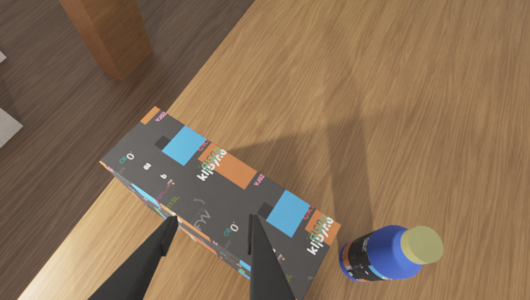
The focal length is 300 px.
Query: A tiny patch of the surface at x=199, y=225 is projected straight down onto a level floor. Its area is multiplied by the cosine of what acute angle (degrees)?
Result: 0°
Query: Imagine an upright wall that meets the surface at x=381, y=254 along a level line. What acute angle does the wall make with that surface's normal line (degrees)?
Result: 68°
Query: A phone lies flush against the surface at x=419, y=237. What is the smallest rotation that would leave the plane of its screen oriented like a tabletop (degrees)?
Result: 0°
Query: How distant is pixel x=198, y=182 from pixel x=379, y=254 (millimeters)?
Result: 182 mm
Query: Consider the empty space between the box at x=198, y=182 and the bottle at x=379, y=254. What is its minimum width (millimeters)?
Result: 44 mm
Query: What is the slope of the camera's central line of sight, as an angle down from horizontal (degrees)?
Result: 64°
